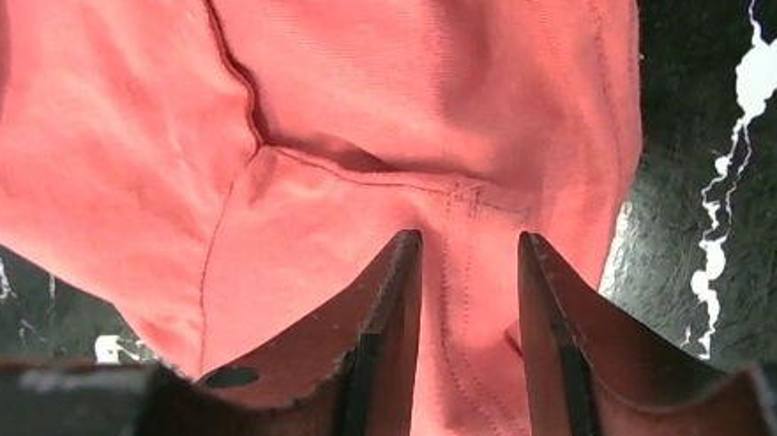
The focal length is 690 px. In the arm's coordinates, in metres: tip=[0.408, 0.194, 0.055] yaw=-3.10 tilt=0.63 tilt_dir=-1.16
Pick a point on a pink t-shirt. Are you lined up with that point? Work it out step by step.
Pink t-shirt: at (258, 9)
Going straight down, the gripper lands at: (491, 213)
Error right in the picture ~ -0.063 m
Error up in the picture ~ 0.049 m
Picture right, in the arm's axes = (cos(yaw), sin(yaw)) = (cos(-3.10), sin(-3.10)) = (-0.999, -0.042)
Picture up, in the arm's axes = (-sin(yaw), cos(yaw)) = (0.042, -0.999)
Move = error right * picture right + error up * picture up = -0.063 * (-0.999, -0.042) + 0.049 * (0.042, -0.999) = (0.065, -0.046) m
New position = tip + move = (0.408, 0.194) + (0.065, -0.046) = (0.473, 0.148) m
Distance to move = sqrt(0.065**2 + (-0.046)**2) = 0.080 m
Lined up (within 0.02 m)? 0.080 >= 0.02, so no
